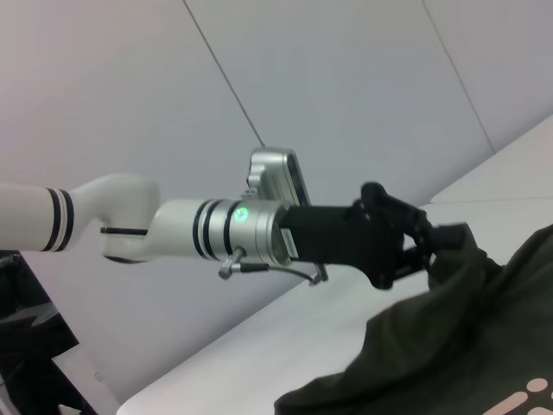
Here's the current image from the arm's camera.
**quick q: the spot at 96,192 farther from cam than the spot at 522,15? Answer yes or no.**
No.

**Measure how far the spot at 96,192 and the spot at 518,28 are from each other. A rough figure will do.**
About 86 centimeters.

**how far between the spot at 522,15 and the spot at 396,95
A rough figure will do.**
About 31 centimeters.

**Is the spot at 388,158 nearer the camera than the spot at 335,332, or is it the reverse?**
The spot at 335,332.

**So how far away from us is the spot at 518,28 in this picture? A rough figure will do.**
About 100 centimeters.

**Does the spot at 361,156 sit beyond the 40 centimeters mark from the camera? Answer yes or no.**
Yes.

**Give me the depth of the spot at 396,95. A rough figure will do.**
About 93 centimeters.

